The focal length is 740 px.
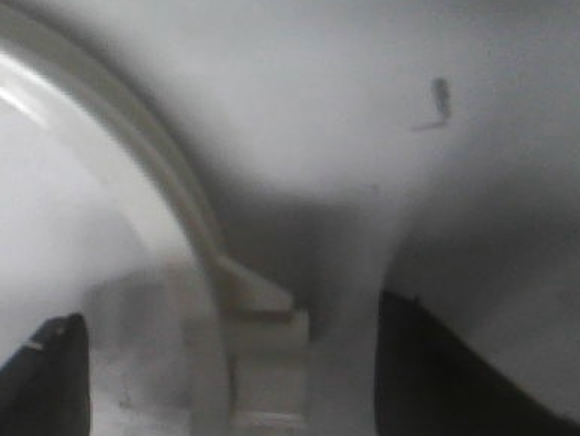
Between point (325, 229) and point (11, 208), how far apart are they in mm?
55

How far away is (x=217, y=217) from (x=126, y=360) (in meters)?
0.033

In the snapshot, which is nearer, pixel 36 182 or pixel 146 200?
pixel 146 200

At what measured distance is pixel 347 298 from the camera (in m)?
0.131

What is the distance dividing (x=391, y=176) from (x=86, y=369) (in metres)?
0.057

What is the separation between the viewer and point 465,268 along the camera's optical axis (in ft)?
0.423

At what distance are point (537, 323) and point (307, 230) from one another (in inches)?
1.66

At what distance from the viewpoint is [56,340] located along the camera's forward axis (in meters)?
0.102

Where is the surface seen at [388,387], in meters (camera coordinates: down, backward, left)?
(0.025, -0.115, -0.015)

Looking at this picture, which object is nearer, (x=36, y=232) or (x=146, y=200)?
(x=146, y=200)

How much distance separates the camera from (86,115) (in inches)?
3.86

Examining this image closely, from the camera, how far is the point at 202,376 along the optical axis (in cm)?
11.5

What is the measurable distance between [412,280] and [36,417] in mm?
67

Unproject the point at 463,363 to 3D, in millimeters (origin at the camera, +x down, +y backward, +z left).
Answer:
(18, -96, -21)

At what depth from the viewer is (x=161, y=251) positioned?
106mm

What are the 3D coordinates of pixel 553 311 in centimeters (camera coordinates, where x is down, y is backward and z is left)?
(1.6, -13.2, -4.4)

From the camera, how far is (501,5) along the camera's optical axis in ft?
0.375

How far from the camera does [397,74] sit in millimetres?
118

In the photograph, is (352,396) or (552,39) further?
(352,396)

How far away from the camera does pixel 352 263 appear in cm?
12.9

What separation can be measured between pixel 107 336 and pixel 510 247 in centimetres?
7.2
